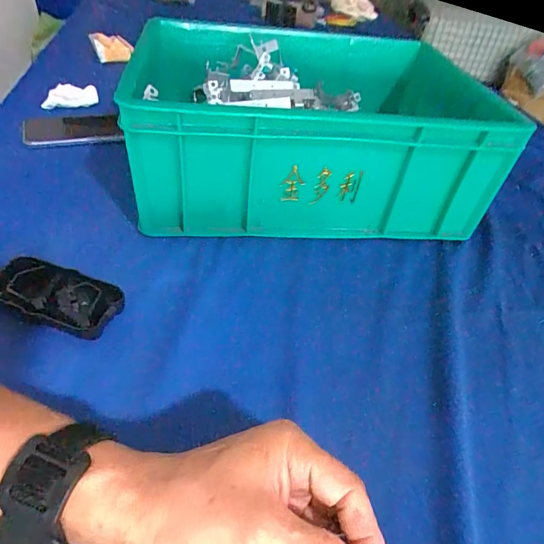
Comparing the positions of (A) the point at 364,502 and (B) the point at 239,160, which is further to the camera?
(B) the point at 239,160

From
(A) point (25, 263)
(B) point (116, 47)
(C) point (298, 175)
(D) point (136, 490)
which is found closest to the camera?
(D) point (136, 490)

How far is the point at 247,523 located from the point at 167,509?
0.124 ft

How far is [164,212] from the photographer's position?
16.88 inches

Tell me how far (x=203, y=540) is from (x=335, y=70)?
1.865ft

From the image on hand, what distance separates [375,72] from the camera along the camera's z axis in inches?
23.38

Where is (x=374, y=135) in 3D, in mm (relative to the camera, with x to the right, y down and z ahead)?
(98, -129, 384)

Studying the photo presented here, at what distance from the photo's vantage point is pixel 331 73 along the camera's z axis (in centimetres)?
55.8

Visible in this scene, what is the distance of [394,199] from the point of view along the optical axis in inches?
17.34

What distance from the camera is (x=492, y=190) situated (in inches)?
17.52

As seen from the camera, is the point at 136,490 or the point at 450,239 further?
the point at 450,239

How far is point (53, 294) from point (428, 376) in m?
0.365

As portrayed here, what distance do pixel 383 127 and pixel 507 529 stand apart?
33.1 cm

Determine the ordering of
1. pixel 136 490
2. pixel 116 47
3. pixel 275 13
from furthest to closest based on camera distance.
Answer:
1. pixel 275 13
2. pixel 116 47
3. pixel 136 490

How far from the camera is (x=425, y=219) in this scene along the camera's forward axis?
1.518ft

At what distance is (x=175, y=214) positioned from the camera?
1.416 ft

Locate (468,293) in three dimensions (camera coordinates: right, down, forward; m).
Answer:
(0.217, 0.023, 0.444)

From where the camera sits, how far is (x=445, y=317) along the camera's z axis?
449 mm

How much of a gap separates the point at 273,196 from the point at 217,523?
314 mm

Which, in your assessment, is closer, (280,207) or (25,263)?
(25,263)

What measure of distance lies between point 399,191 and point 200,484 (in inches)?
13.79

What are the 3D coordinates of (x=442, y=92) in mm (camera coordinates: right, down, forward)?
(261, -275, 620)

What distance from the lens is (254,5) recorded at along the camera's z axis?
137.1 cm
